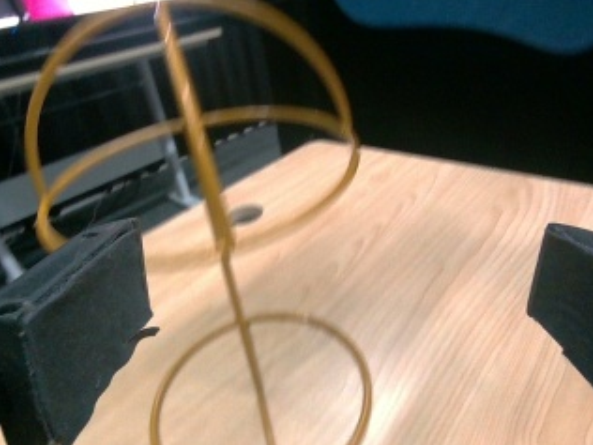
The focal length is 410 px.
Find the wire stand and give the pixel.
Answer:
(222,231)

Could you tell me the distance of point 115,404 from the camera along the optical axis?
1.018ft

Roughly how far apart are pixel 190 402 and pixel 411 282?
217 millimetres

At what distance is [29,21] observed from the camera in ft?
4.379

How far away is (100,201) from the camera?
2086 mm

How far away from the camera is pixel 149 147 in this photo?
182.1 centimetres

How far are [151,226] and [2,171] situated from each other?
59.5 centimetres

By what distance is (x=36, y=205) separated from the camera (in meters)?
1.553

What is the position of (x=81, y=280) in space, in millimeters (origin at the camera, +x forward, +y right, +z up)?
(68, -36, -10)

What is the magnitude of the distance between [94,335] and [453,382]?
0.895 feet

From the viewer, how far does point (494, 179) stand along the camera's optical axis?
522 millimetres

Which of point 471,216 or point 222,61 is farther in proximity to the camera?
point 222,61

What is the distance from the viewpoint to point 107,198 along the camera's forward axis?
2.117 m

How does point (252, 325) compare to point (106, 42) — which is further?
point (106, 42)

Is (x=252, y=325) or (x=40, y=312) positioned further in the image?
(x=252, y=325)

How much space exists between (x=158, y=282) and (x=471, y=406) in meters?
0.319

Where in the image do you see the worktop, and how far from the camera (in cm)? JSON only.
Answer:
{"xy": [466, 252], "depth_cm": 40.5}

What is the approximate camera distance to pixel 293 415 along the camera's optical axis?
11.03 inches

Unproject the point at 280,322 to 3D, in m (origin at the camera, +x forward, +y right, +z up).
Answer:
(0.360, -0.014, -0.088)
